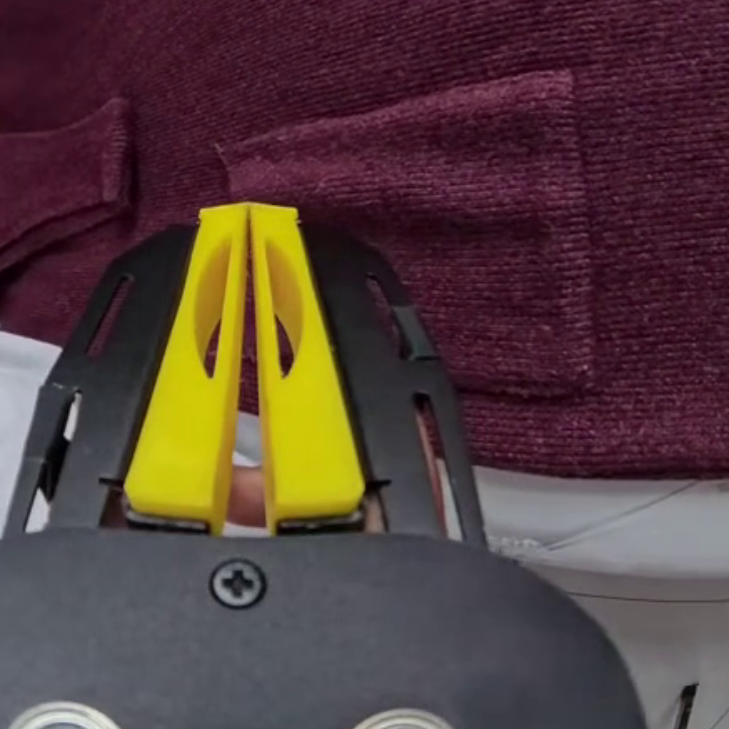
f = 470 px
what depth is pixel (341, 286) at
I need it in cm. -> 9.4 cm.
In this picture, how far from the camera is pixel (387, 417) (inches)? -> 3.1 in.
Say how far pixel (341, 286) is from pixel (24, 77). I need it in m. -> 0.450 m.
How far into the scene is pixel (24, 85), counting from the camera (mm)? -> 303 mm.
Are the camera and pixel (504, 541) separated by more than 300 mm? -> No.
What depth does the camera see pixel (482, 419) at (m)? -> 0.223 m.
